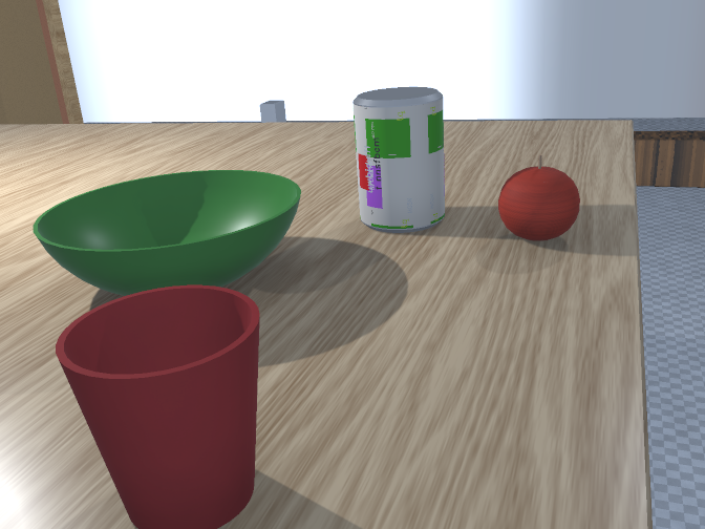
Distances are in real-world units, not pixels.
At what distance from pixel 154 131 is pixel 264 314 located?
743 millimetres

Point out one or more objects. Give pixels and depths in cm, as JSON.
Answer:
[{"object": "can", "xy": [400, 159], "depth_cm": 55.6}, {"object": "bowl", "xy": [167, 224], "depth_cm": 58.2}, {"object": "cup", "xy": [175, 415], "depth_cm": 24.2}]

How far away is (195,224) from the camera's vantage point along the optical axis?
0.58 meters

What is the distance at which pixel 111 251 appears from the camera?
1.373ft

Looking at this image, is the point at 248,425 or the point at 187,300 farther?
the point at 187,300

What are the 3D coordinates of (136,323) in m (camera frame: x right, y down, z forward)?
(-0.093, 0.026, 0.298)

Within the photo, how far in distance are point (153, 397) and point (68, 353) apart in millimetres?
48

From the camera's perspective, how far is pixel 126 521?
283mm

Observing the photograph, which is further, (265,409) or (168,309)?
(265,409)

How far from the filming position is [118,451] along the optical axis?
0.25 meters

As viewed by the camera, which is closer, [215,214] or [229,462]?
[229,462]

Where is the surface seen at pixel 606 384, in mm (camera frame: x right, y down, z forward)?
(128, 60, 355)

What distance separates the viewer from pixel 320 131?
1.01m

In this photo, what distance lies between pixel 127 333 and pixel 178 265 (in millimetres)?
139

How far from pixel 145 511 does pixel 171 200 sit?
0.36 metres

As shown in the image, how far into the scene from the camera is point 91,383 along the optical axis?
236 millimetres

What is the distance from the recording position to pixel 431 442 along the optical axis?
32.0 cm

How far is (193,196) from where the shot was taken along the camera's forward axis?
0.59 m
